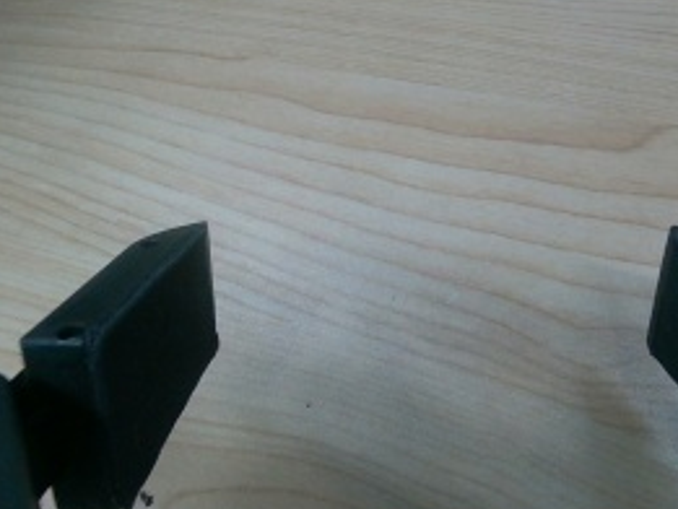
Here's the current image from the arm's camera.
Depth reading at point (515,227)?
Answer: 0.136 m.
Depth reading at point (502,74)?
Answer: 0.167 m.
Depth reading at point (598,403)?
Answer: 0.109 m.
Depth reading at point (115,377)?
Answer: 0.069 m.
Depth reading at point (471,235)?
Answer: 0.137 m.
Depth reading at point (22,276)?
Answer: 0.158 m.
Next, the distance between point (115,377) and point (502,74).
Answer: 0.143 m.
